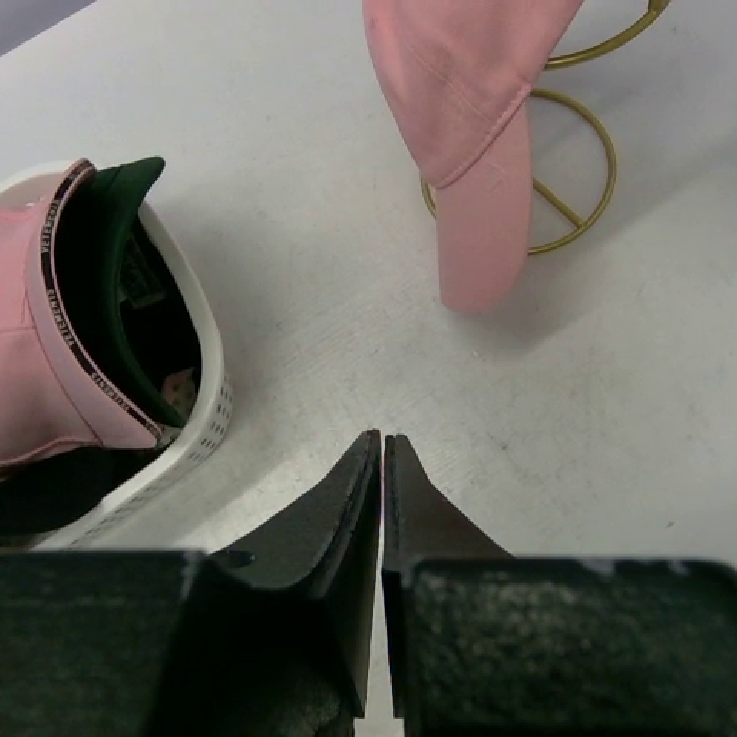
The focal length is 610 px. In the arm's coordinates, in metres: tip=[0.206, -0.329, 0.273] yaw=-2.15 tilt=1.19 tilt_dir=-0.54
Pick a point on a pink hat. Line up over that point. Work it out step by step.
Pink hat: at (13, 390)
Going straight down, the gripper lands at: (441, 521)
Offset right in the image ≈ -0.230 m
Offset up in the image ≈ 0.061 m
Image right, in the arm's axes = (cos(yaw), sin(yaw)) = (cos(-2.15), sin(-2.15)) = (-0.547, -0.837)
Image up, in the arm's axes = (-sin(yaw), cos(yaw)) = (0.837, -0.547)
Move = offset right * image right + offset up * image up = -0.230 * (-0.547, -0.837) + 0.061 * (0.837, -0.547) = (0.177, 0.159) m
New position = tip + move = (0.206, -0.329) + (0.177, 0.159) = (0.383, -0.170) m
Distance to move = sqrt(0.177^2 + 0.159^2) = 0.238 m
Lined up already (within 0.02 m)? 0.238 >= 0.02, so no
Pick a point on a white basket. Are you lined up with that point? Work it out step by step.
White basket: at (200, 438)
Going straight down, the gripper lands at: (441, 521)
Offset right in the image ≈ -0.133 m
Offset up in the image ≈ 0.040 m
Image right, in the arm's axes = (cos(yaw), sin(yaw)) = (cos(-2.15), sin(-2.15)) = (-0.547, -0.837)
Image up, in the arm's axes = (-sin(yaw), cos(yaw)) = (0.837, -0.547)
Move = offset right * image right + offset up * image up = -0.133 * (-0.547, -0.837) + 0.040 * (0.837, -0.547) = (0.106, 0.089) m
New position = tip + move = (0.206, -0.329) + (0.106, 0.089) = (0.312, -0.240) m
Distance to move = sqrt(0.106^2 + 0.089^2) = 0.138 m
Lined up (within 0.02 m)? 0.138 >= 0.02, so no
